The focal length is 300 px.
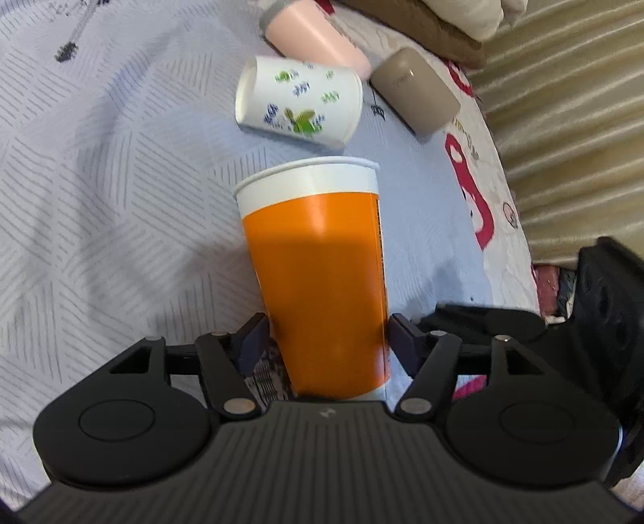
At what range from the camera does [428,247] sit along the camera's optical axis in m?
0.320

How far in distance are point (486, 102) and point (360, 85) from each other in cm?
109.7

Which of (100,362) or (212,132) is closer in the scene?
(100,362)

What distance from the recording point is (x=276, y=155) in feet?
0.718

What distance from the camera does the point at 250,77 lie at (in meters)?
0.179

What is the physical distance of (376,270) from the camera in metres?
0.150

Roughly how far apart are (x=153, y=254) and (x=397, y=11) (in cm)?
58.4

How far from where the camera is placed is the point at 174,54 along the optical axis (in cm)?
17.9

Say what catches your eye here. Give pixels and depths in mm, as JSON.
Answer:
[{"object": "pink bottle", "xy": [314, 36], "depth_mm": 216}, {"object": "orange paper cup", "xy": [317, 274], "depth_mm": 138}, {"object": "tan bottle", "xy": [414, 88], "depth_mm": 305}, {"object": "white floral paper cup", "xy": [298, 100], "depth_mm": 181}, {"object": "curtain", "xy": [564, 120], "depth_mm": 704}, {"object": "grey patterned bedspread", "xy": [100, 193], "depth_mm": 132}]

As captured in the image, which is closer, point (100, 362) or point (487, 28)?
point (100, 362)

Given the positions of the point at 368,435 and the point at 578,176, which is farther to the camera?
the point at 578,176

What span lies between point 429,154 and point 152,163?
34.4cm

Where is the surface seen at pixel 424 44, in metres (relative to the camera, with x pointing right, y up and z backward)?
(0.222, 0.463, -0.538)

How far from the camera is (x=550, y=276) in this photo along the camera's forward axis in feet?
2.319

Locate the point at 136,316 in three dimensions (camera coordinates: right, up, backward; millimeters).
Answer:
(-100, -35, -133)

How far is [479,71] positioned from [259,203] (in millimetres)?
1289

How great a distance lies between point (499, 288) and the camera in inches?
18.71

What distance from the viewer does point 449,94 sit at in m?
0.314
